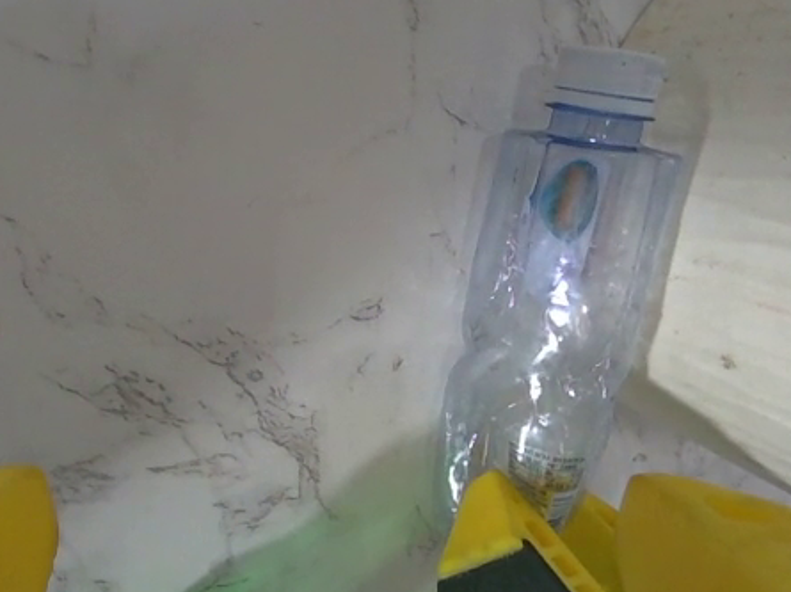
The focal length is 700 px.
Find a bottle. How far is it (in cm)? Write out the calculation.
Pixel: (576, 216)
Edges: (518, 486), (615, 51)
Span in pixels = sqrt((615 - 518)^2 + (486 - 51)^2) = 446 px
Physical span: about 14.6 cm
Depth = focal length * physical span / span in pixels = 700 * 14.6 / 446 = 22.9 cm
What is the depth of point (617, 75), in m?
0.211
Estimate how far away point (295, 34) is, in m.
0.191
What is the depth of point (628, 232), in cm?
22.3
